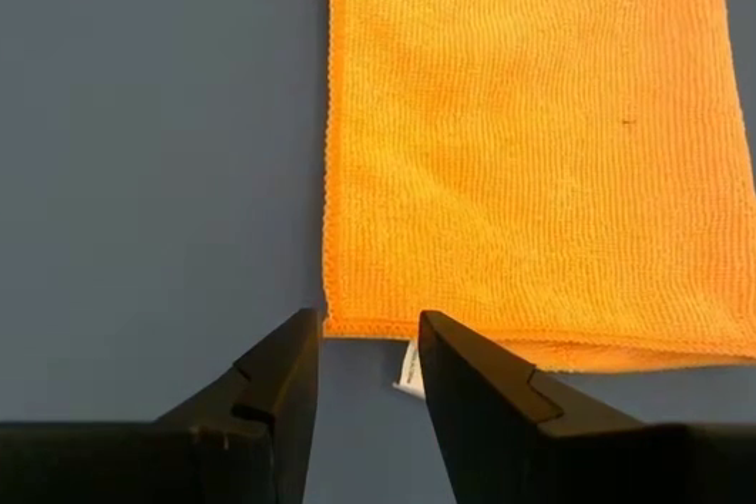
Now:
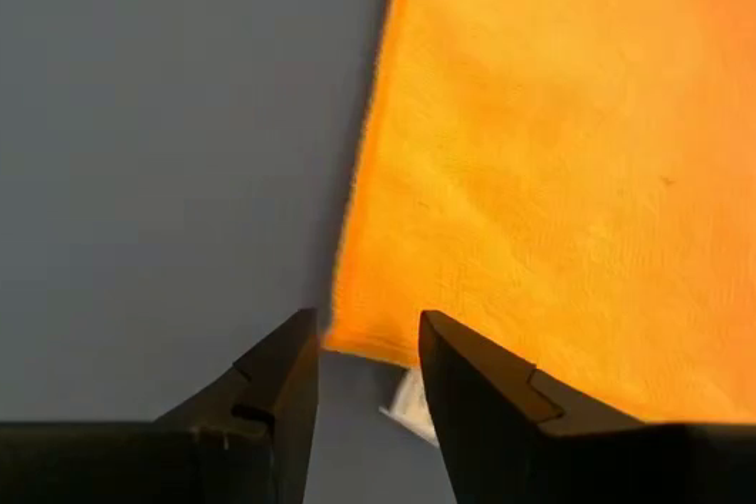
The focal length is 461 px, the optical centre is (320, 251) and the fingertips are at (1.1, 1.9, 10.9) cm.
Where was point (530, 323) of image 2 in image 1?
[515, 280]
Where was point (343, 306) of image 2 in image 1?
[335, 297]
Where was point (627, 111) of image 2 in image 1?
[572, 66]
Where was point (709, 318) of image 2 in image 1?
[691, 239]
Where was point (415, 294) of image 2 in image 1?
[398, 273]
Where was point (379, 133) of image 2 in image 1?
[340, 137]
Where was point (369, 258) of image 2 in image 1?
[351, 250]
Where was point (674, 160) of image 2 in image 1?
[627, 102]
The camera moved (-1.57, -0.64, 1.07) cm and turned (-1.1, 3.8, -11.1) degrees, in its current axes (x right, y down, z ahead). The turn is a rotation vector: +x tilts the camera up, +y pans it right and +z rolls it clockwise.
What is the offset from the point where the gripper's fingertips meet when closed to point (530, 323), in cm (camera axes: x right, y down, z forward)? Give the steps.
Match in image 1: (515, 280)
Lens distortion: small
Without the rotation = (515, 280) rotated by (1.1, -3.8, 11.1) degrees = (472, 304)
Shift in x = 472 − 530 = -58 px
Pixels from centre = 472 − 320 = 152 px
Depth = (focal length × move right − pixels from centre × move ahead) / shift = (461 × (-1.57) − 152 × 1.07) / (-58) = (-723.77 − 162.64) / (-58) = -886.41 / (-58) = 15.3 cm
Right of the camera = (x − centre x) × depth / focal length = (530 − 320) × 15.3 / 461 = 7.0 cm
Down from the camera = (y − centre y) × depth / focal length = (323 − 251) × 15.3 / 461 = 2.4 cm
From the fingertips = (right, down, depth) − fingertips = (7.0, 2.4, 15.3) − (1.1, 1.9, 10.9) = (5.9, 0.5, 4.4) cm
If I closed now, would that point be between the fingertips? no
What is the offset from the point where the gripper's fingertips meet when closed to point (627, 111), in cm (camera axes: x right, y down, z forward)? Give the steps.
Match in image 1: (572, 66)
Lens distortion: small
Without the rotation = (572, 66) rotated by (1.1, -3.8, 11.1) degrees = (566, 110)
Shift in x = 566 − 627 = -61 px
Pixels from centre = 566 − 320 = 246 px
Depth = (focal length × move right − pixels from centre × move ahead) / shift = (461 × (-1.57) − 246 × 1.07) / (-61) = (-723.77 − 263.22) / (-61) = -986.99 / (-61) = 16.2 cm
Right of the camera = (x − centre x) × depth / focal length = (627 − 320) × 16.2 / 461 = 10.8 cm
Down from the camera = (y − centre y) × depth / focal length = (111 − 251) × 16.2 / 461 = -4.9 cm
From the fingertips = (right, down, depth) − fingertips = (10.8, -4.9, 16.2) − (1.1, 1.9, 10.9) = (9.7, -6.8, 5.3) cm
If I closed now, would that point be between the fingertips? no
